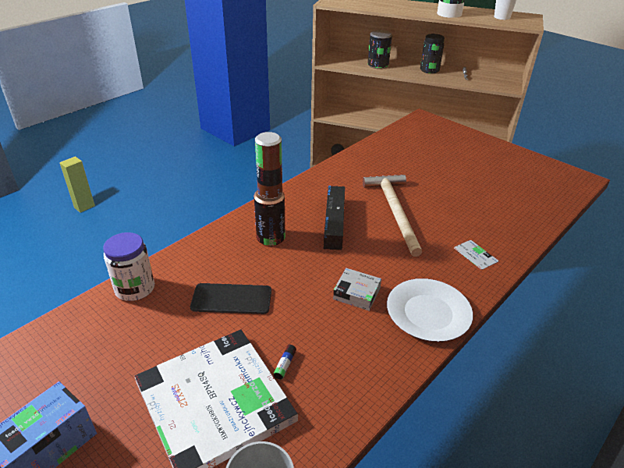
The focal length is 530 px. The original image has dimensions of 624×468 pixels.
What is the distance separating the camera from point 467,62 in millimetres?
1824

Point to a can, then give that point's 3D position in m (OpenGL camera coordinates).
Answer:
[270, 219], at (-0.090, 0.031, -1.136)

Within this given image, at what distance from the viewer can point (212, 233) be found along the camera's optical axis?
121.9 centimetres

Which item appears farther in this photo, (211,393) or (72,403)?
(211,393)

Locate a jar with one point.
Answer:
(129, 266)

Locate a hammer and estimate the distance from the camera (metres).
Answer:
(395, 207), 1.273 metres

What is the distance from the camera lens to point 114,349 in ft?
3.13

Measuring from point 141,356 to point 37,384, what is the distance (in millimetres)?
172

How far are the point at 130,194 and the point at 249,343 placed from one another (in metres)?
1.88

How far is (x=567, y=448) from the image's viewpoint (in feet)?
5.25

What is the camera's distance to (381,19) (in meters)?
1.83

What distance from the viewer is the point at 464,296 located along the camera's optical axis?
105.3 centimetres

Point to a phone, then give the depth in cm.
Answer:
(231, 298), 104.7 cm

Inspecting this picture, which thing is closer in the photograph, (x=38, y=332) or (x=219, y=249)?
(x=38, y=332)

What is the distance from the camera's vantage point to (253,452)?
0.73m

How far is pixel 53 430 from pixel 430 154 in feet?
3.82

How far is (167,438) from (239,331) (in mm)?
227

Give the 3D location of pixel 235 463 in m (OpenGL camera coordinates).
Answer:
(-0.104, -0.313, -0.719)

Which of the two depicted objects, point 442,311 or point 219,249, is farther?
point 219,249

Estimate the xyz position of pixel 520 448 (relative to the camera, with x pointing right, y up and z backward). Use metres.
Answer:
(0.631, -0.648, -1.598)

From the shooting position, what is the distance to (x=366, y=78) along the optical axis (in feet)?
6.47
